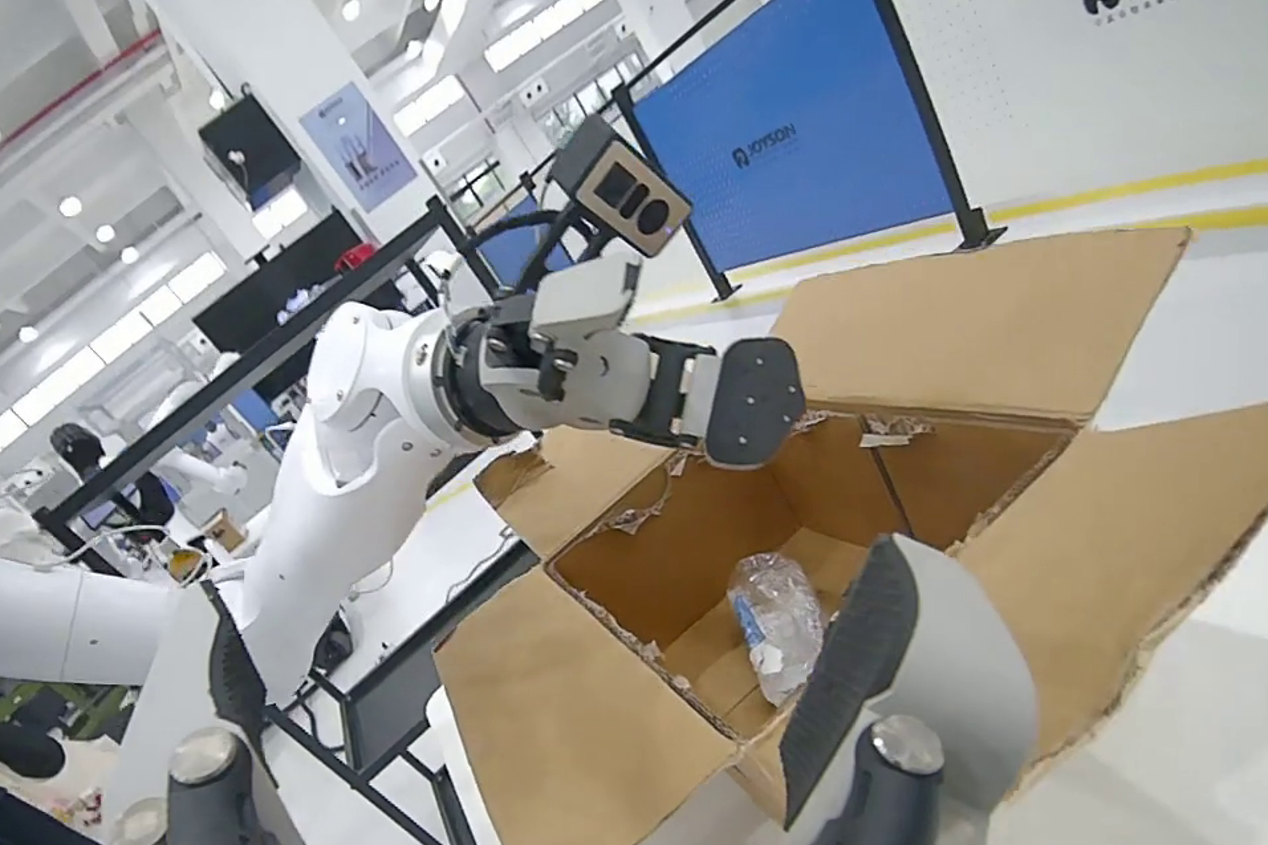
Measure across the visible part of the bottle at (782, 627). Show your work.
True size: about 6.7 cm
Opposite edges: (745, 640), (824, 613)
Apparent size = sqrt((824 - 745)^2 + (640 - 613)^2) = 83 px
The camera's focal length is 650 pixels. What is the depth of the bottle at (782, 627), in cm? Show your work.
Distance from the camera = focal length * true size / apparent size = 650 * 6.7 / 83 = 52.5 cm
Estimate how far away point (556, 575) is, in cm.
56.4
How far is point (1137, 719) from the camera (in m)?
0.345
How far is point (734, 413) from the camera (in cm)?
29.2
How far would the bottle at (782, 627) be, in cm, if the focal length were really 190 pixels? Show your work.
Distance from the camera = focal length * true size / apparent size = 190 * 6.7 / 83 = 15.3 cm
